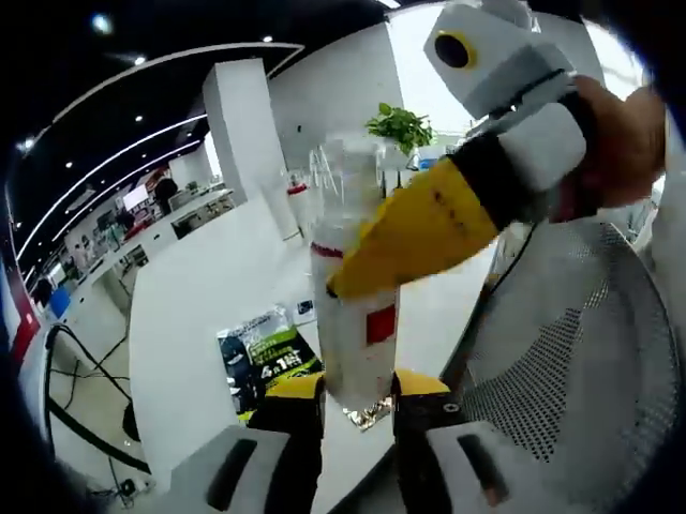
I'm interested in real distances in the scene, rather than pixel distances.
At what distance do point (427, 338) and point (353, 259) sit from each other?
0.682 feet

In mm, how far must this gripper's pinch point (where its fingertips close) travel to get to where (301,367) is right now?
130

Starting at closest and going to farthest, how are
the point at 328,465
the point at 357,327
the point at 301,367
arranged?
1. the point at 357,327
2. the point at 328,465
3. the point at 301,367

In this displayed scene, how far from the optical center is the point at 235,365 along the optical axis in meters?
0.240

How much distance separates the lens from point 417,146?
3.299ft

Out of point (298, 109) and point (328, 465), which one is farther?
point (298, 109)

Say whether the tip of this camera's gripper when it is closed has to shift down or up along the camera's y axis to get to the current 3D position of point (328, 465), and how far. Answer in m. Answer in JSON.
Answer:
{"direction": "down", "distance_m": 0.113}

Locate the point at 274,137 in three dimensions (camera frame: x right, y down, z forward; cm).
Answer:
(-104.6, -177.4, 250.0)

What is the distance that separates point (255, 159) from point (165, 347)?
279.8 centimetres

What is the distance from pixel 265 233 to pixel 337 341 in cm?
59.0

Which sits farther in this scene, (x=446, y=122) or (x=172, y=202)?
(x=172, y=202)

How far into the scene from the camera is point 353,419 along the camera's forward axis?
0.568 ft

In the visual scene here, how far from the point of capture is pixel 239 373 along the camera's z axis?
0.754 ft

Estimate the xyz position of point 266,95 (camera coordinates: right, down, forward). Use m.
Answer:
(-1.144, -2.297, 2.138)

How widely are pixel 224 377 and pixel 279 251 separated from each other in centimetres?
31.5

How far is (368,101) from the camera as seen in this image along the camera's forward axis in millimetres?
2204

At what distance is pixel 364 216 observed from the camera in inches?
2.63

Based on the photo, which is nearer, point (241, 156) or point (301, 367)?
point (301, 367)

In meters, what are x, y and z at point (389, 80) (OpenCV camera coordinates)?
(0.416, -2.205, 1.909)

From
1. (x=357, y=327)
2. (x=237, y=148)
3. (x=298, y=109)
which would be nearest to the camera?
(x=357, y=327)

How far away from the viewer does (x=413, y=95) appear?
6.311 feet

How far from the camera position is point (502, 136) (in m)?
0.041

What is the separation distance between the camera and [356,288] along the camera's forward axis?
6.3cm

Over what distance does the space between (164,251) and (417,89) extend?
272.0 centimetres

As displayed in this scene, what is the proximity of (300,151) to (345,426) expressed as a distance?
12.266ft

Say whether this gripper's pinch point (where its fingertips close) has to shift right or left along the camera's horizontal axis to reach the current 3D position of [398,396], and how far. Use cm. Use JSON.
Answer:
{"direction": "right", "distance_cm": 2.2}

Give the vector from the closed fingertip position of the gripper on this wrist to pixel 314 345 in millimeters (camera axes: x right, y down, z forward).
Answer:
(-44, 37, 131)
